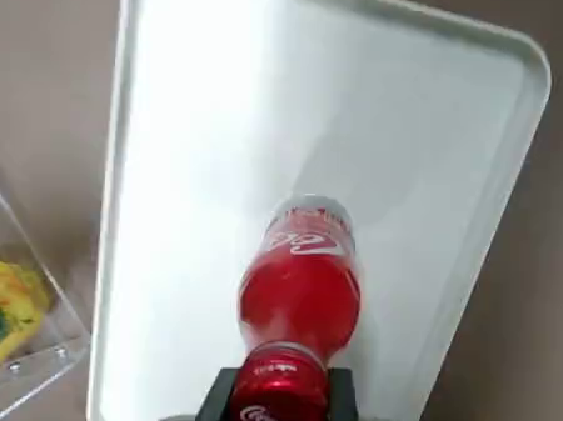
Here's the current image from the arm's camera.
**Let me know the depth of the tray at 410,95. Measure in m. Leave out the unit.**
0.314

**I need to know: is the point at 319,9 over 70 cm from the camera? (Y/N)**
N.

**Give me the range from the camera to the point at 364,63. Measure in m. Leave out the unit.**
0.309

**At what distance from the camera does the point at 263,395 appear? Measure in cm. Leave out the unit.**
12.9

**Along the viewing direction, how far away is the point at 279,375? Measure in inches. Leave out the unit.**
5.2

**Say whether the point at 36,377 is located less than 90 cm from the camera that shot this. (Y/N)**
Y.

